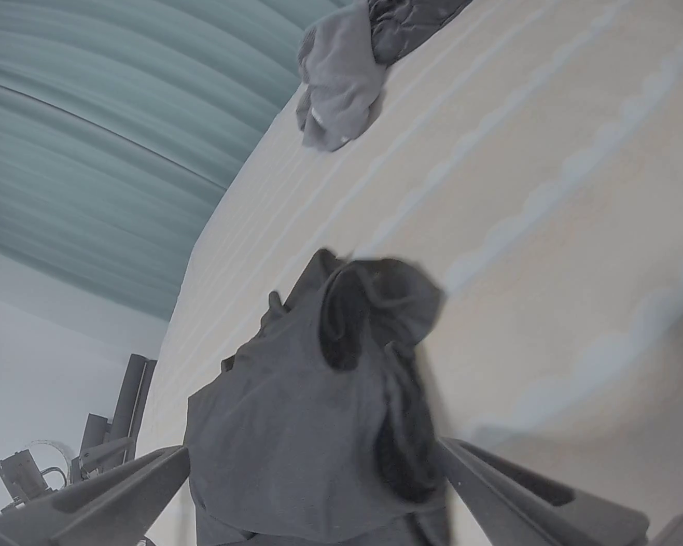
1. Which object, the point at (150, 180) or the point at (497, 360), has more distance to the camera?
point at (150, 180)
2. Which object, the point at (61, 403) or the point at (265, 261), has more distance to the camera?
point at (61, 403)
3. Which object, the point at (217, 92) or the point at (472, 109), has more distance to the camera?
point at (217, 92)
4. Report the depth value at the point at (536, 430). Use centimetres.
8.0
5. distance from the point at (61, 403) to the point at (265, 261), in centimetres?
271.6
6. What distance is there between the point at (150, 180) and the point at (497, 360), in centimetres?
193.8
